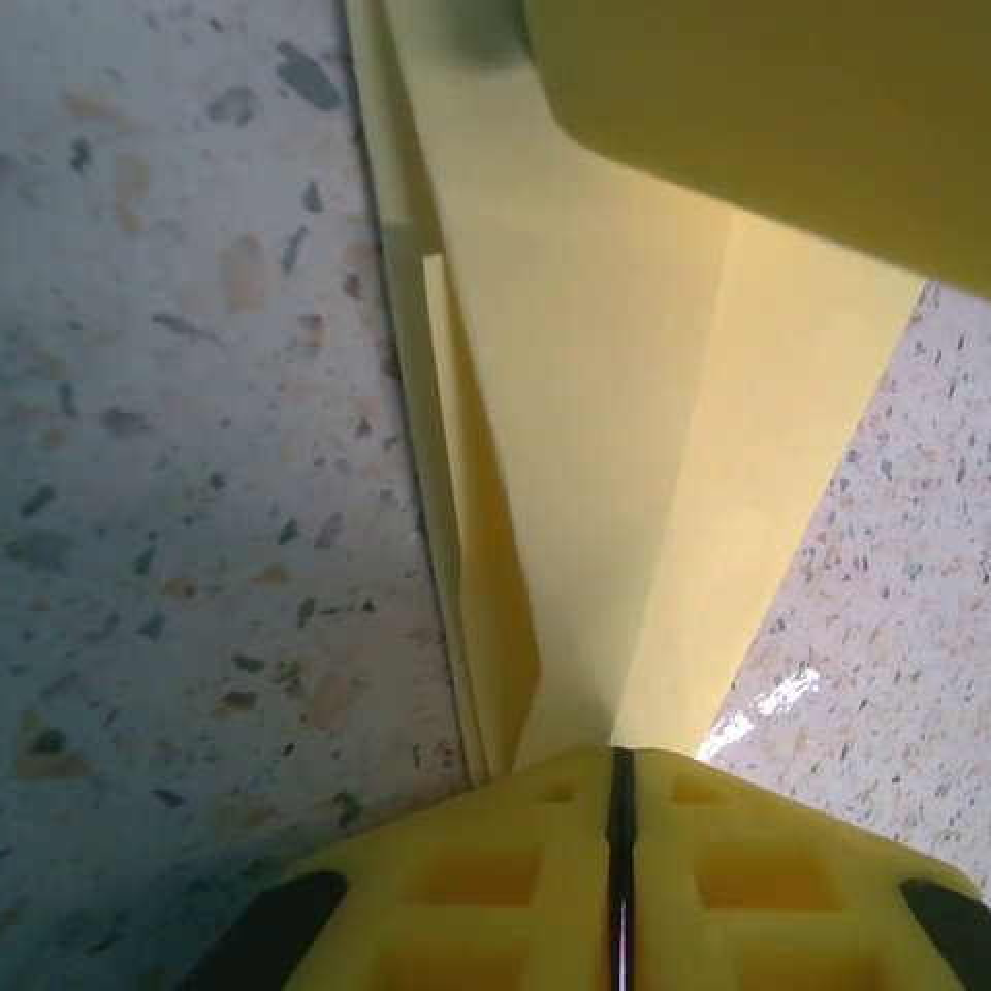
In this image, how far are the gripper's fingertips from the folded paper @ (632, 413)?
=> ~4.4 centimetres
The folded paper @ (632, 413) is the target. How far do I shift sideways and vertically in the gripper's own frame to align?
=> right by 0.1 centimetres, then up by 4.2 centimetres
